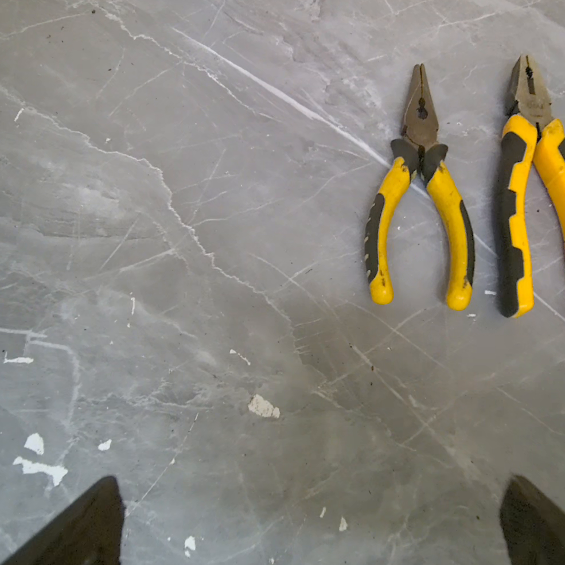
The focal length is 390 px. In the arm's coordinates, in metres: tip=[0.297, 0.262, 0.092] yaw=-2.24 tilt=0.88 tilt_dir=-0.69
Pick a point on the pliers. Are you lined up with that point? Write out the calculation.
Pliers: pixel (417, 149)
Going straight down, the gripper lands at: (301, 481)
Error right in the picture ≈ 0.067 m
Error up in the picture ≈ 0.167 m
Picture right, in the arm's axes = (cos(yaw), sin(yaw)) = (cos(-2.24), sin(-2.24)) = (-0.620, -0.784)
Picture up, in the arm's axes = (-sin(yaw), cos(yaw)) = (0.784, -0.620)
Move = error right × picture right + error up × picture up = 0.067 × (-0.620, -0.784) + 0.167 × (0.784, -0.620) = (0.089, -0.156) m
Target = tip + move = (0.297, 0.262) + (0.089, -0.156) = (0.386, 0.106) m
Distance to move = √(0.089² + (-0.156)²) = 0.180 m
Lined up (within 0.02 m)? 0.180 ≥ 0.02, so no
